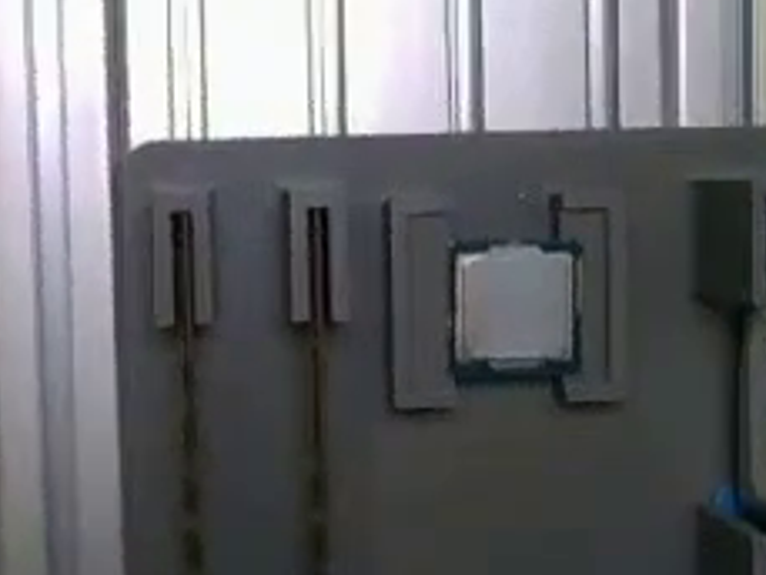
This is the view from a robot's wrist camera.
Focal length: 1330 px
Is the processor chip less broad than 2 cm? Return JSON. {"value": false}
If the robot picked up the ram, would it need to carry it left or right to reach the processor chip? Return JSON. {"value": "right"}
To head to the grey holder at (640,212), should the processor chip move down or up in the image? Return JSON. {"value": "up"}
